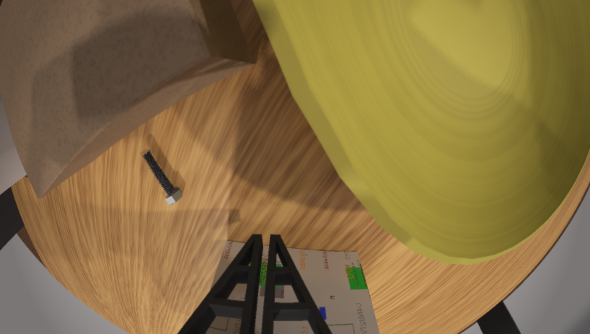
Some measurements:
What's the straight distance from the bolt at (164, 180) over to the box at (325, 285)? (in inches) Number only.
3.9
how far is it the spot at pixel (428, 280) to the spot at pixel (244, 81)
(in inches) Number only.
8.3
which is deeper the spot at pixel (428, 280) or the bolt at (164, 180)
spot at pixel (428, 280)
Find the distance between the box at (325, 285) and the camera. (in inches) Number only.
3.9
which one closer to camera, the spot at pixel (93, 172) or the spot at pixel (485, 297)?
spot at pixel (93, 172)
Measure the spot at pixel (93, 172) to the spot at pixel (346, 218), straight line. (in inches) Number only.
6.7
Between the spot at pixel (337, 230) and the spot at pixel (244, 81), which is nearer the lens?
spot at pixel (244, 81)
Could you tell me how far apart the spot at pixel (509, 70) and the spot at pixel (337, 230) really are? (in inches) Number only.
5.7
